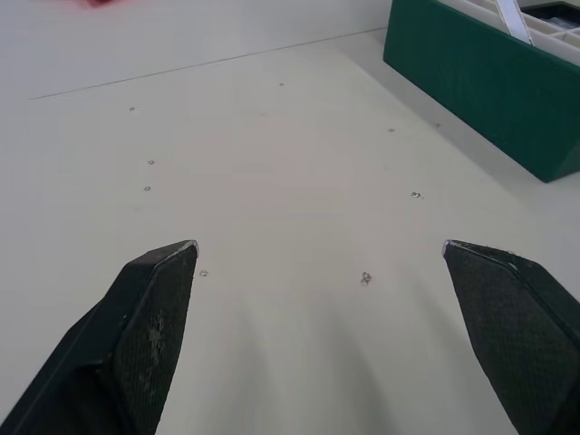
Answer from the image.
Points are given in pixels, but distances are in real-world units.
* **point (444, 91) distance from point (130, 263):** 0.240 m.
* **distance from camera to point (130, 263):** 0.076 m.
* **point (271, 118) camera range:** 0.243 m.
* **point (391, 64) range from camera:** 0.287 m.
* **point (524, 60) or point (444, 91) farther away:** Point (444, 91).
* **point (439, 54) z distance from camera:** 0.240 m.
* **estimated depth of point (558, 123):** 0.179 m.
